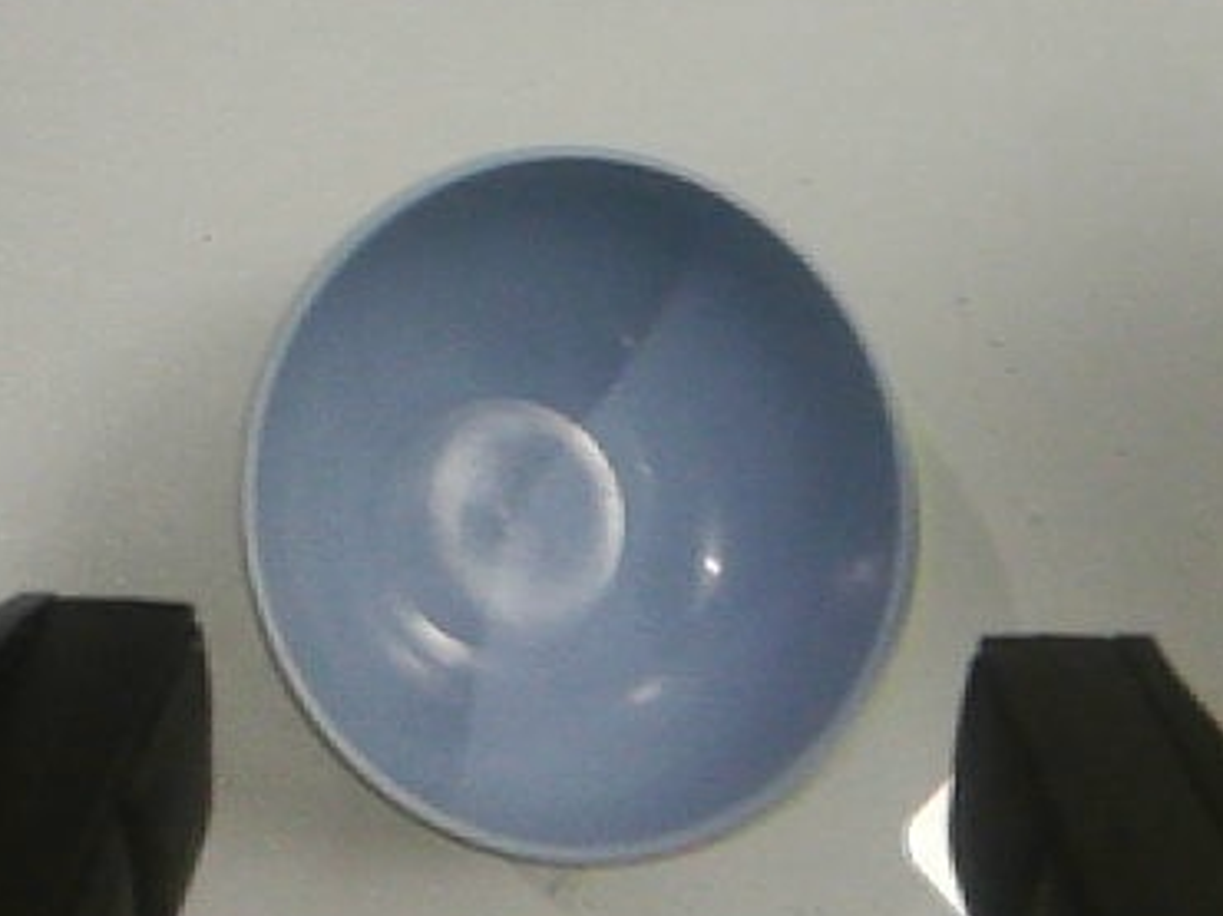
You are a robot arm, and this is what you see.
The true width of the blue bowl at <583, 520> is 12.6 cm.
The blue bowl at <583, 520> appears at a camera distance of 36.6 cm.
